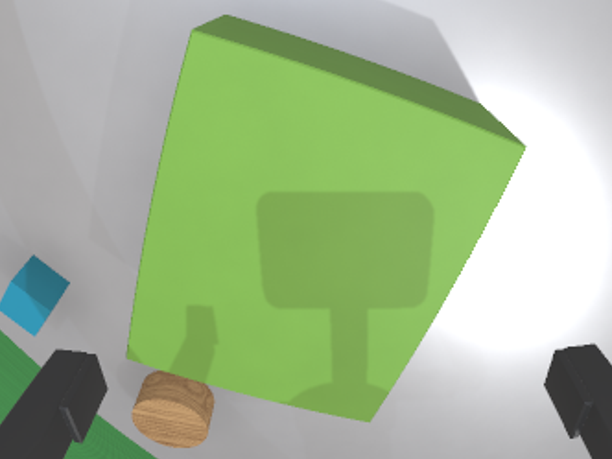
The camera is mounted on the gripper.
From the viewpoint of this photo, the spot at [61, 131] is 26 cm away.
In the depth comparison of the box seen at [308, 218] and the block seen at [32, 295], the closer one is the box.
Between the spot at [321, 284] and the spot at [126, 443], the one lying at greater depth is the spot at [126, 443].
The front-to-back separation from the spot at [423, 141] back to the spot at [365, 321] is 4 cm.
From the viewpoint of this photo, the spot at [286, 299] is 22 cm away.
From where the picture was taken, the spot at [502, 354] is about 33 cm away.
From the box seen at [308, 218] to the spot at [321, 284] it is 3 cm.
The distance from the spot at [286, 299] to the block seen at [32, 295] is 17 cm.
